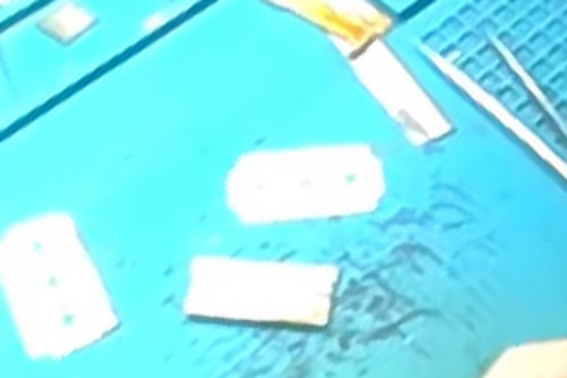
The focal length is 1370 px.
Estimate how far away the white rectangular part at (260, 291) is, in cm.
36.9
